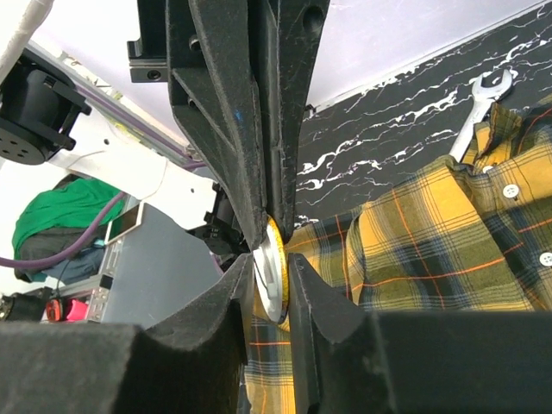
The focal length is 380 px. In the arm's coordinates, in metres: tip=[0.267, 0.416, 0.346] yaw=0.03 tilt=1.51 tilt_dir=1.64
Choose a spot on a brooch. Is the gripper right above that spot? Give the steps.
Brooch: at (267, 274)
Where the gripper would land: (459, 385)
Offset right in the picture: about 0.007 m (measured in the arm's xy plane; from this camera angle, the point appears left of the landing spot)
Offset up in the picture: about -0.011 m (measured in the arm's xy plane; from this camera angle, the point appears above the landing spot)
Picture right, in the arm's axes = (cos(yaw), sin(yaw)) = (cos(0.03), sin(0.03)) = (1.000, 0.030)
Picture up, in the arm's axes = (-sin(yaw), cos(yaw)) = (-0.030, 1.000)
Move = offset right * picture right + offset up * picture up = 0.007 * (1.000, 0.030) + (-0.011) * (-0.030, 1.000) = (0.007, -0.011) m
Target = tip + move = (0.267, 0.416) + (0.007, -0.011) = (0.274, 0.405) m
Distance to move = sqrt(0.007^2 + (-0.011)^2) = 0.013 m
Lined up (within 0.02 m)? 0.013 < 0.02, so yes
